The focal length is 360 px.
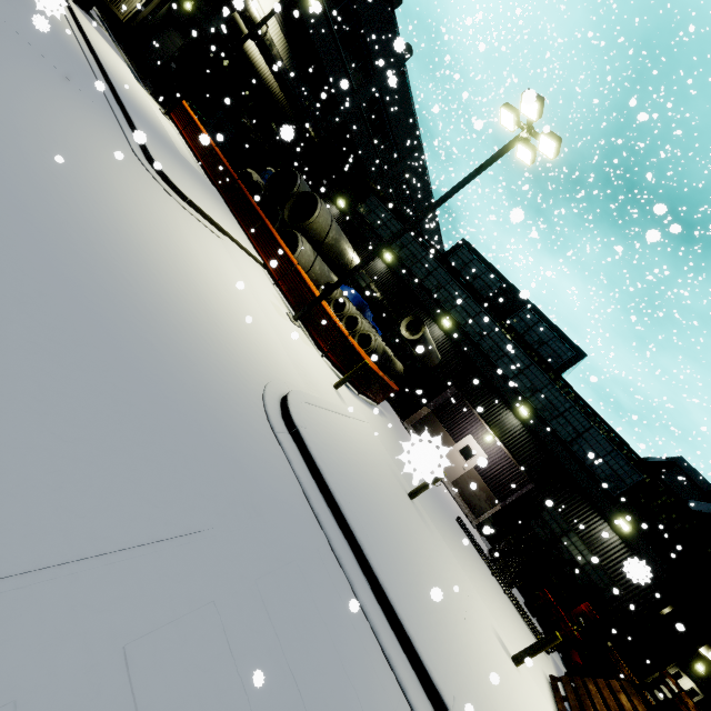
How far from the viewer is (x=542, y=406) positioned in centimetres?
1759

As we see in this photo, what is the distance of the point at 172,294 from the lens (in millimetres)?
6105

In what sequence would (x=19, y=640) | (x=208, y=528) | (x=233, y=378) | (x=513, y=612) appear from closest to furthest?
(x=19, y=640) < (x=208, y=528) < (x=233, y=378) < (x=513, y=612)

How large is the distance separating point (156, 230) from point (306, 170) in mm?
24099

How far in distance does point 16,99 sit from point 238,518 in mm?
7749

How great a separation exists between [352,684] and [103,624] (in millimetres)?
2761

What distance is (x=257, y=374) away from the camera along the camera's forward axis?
6.95 meters

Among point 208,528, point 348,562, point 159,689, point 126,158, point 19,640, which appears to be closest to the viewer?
point 19,640

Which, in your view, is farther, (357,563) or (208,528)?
(357,563)

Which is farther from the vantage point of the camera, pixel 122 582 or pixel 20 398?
pixel 20 398

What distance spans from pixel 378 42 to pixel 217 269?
955 inches

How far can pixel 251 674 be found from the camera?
2.84 metres

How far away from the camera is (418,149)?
106 feet

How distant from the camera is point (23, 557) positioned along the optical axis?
6.93 feet

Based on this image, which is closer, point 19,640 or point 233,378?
point 19,640

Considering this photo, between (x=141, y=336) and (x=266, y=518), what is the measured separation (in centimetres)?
278

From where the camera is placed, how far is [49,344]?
3.26m

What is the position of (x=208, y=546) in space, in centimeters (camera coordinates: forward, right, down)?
(331, -137, 177)

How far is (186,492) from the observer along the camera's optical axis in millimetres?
3492

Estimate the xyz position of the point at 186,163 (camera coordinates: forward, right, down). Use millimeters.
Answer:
(14062, -6702, -7581)

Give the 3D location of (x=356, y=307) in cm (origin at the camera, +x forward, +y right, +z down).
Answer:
(1766, 3, -240)

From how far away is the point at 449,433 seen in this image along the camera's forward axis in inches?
806

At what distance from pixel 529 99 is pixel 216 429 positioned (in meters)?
4.87
